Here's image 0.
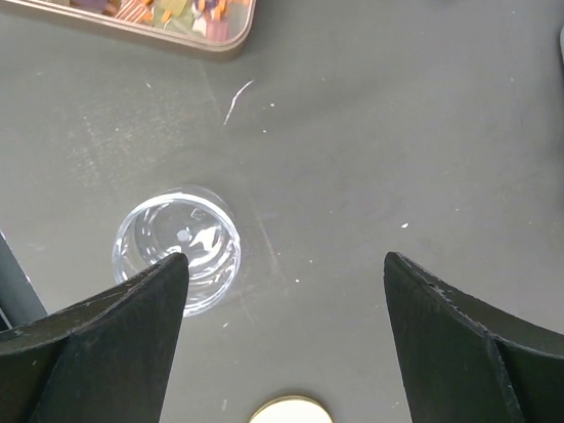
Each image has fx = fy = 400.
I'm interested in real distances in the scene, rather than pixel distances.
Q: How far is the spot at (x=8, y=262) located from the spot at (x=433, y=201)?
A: About 13.8 inches, straight-line.
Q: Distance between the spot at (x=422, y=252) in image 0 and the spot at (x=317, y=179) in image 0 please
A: Just about 4.8 inches.
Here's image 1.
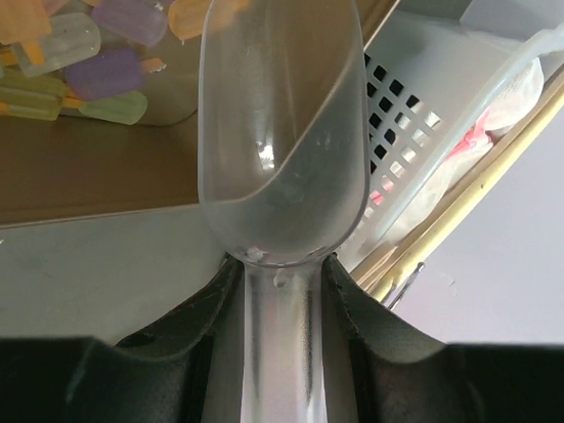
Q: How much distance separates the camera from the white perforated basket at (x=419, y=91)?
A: Around 7.7 inches.
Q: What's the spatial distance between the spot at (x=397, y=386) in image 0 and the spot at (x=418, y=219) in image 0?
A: 6.6 inches
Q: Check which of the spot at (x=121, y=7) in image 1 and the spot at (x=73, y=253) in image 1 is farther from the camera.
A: It's the spot at (x=73, y=253) in image 1.
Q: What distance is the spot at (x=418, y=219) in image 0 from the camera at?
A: Somewhere near 13.9 inches.
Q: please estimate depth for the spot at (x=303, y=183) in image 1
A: Close to 5.2 inches.
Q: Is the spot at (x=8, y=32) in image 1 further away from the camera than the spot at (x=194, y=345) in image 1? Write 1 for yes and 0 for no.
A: 1
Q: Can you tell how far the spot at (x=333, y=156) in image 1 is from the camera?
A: 5.2 inches.
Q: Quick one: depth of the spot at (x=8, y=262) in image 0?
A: Approximately 12.3 inches.
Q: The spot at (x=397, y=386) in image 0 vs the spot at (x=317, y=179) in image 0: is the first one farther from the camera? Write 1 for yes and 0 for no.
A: 1
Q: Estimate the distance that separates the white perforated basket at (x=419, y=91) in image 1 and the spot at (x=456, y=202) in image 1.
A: Roughly 4.8 inches in a straight line.
